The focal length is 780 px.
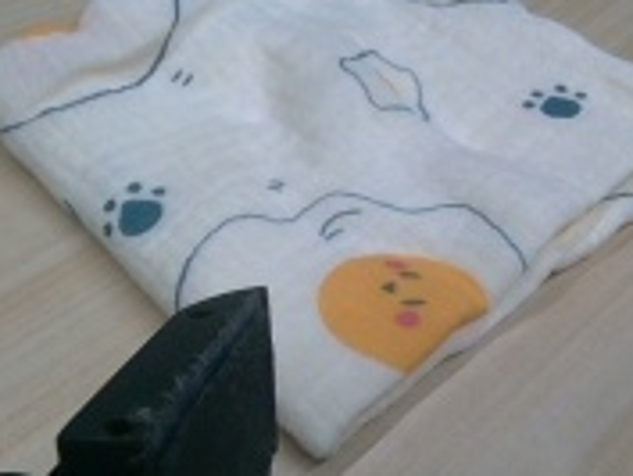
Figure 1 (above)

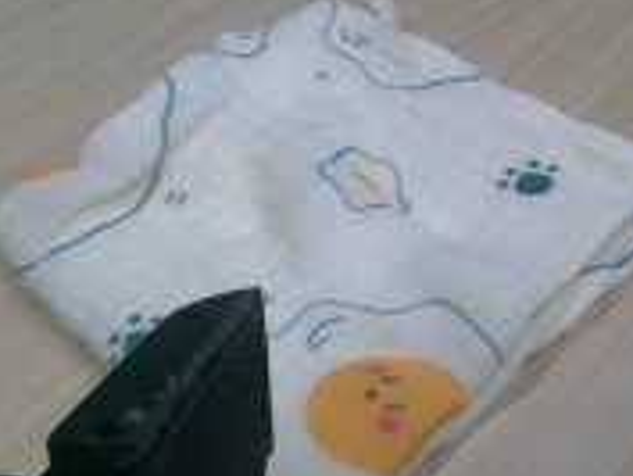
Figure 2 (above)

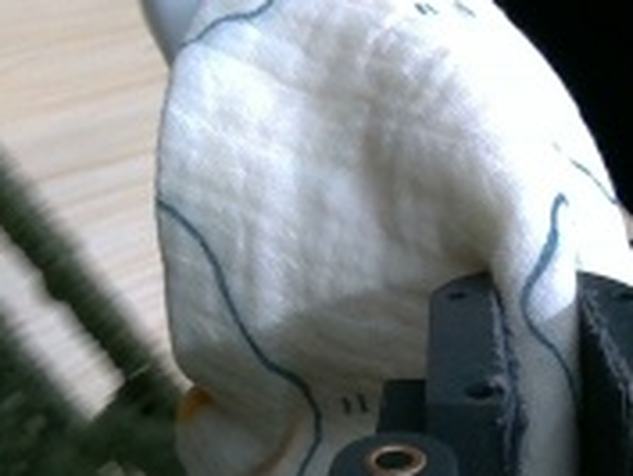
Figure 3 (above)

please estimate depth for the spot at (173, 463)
8.0 inches

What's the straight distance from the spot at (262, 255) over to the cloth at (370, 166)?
0.9 inches

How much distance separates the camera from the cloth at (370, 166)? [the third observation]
4.7 inches

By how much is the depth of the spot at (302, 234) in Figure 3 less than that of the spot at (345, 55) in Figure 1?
3.9 inches

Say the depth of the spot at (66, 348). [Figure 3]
12.5 inches

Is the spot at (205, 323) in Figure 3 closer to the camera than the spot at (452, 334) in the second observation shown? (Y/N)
Y

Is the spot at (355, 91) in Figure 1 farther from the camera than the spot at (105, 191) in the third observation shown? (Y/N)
N

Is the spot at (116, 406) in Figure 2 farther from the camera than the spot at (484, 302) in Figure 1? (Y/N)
N

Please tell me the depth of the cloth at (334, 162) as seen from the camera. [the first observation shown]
7.7 inches

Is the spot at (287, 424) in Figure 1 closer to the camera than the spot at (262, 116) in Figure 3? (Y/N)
N

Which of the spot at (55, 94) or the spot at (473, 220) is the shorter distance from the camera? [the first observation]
the spot at (473, 220)

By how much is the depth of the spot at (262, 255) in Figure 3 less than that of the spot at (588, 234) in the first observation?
2.6 inches

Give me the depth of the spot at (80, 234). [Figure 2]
8.9 inches

